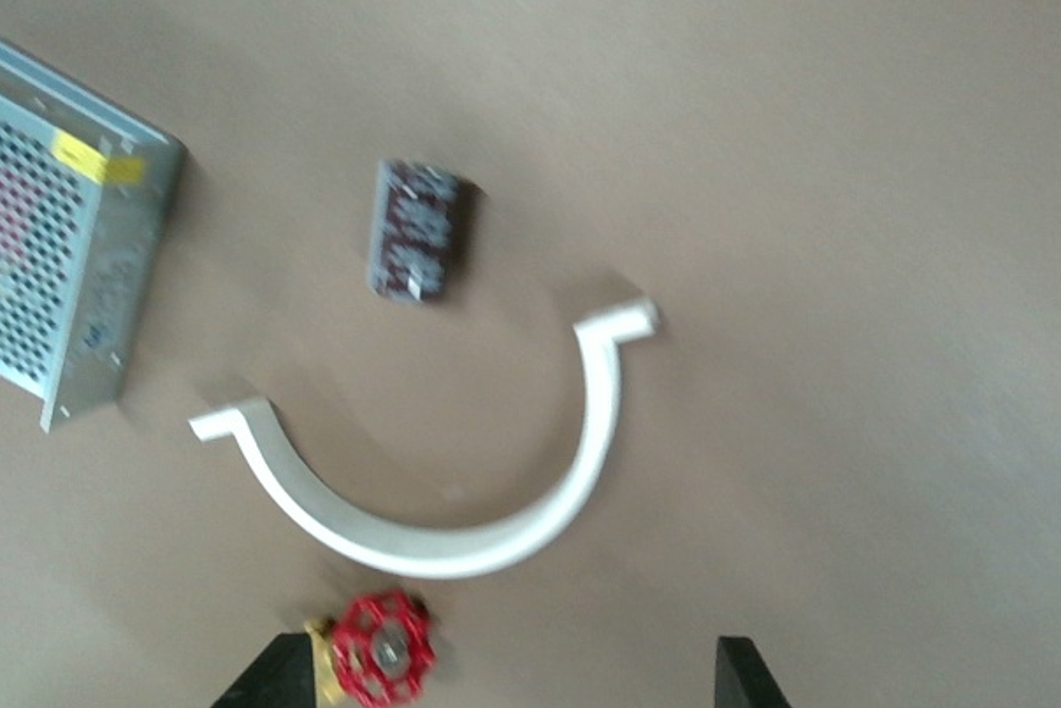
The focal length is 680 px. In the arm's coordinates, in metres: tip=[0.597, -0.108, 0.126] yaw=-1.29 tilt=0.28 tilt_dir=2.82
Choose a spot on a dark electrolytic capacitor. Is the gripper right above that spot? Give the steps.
Dark electrolytic capacitor: at (417, 195)
Going straight down, the gripper lands at: (575, 486)
Offset right in the image ≈ -0.054 m
Offset up in the image ≈ 0.109 m
Image right, in the arm's axes = (cos(yaw), sin(yaw)) = (cos(-1.29), sin(-1.29)) = (0.277, -0.961)
Image up, in the arm's axes = (-sin(yaw), cos(yaw)) = (0.961, 0.277)
Move = offset right × image right + offset up × image up = -0.054 × (0.277, -0.961) + 0.109 × (0.961, 0.277) = (0.090, 0.082) m
Target = tip + move = (0.597, -0.108) + (0.090, 0.082) = (0.687, -0.026) m
Length of the move = √(0.090² + 0.082²) = 0.122 m
Lined up (within 0.02 m)? 0.122 ≥ 0.02, so no
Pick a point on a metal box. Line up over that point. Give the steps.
Metal box: at (81, 174)
Going straight down, the gripper lands at: (575, 486)
Offset right in the image ≈ -0.176 m
Offset up in the image ≈ 0.118 m
Image right, in the arm's axes = (cos(yaw), sin(yaw)) = (cos(-1.29), sin(-1.29)) = (0.277, -0.961)
Image up, in the arm's axes = (-sin(yaw), cos(yaw)) = (0.961, 0.277)
Move = offset right × image right + offset up × image up = -0.176 × (0.277, -0.961) + 0.118 × (0.961, 0.277) = (0.065, 0.202) m
Target = tip + move = (0.597, -0.108) + (0.065, 0.202) = (0.662, 0.094) m
Length of the move = √(0.065² + 0.202²) = 0.212 m
Lined up already (within 0.02 m)? 0.212 ≥ 0.02, so no
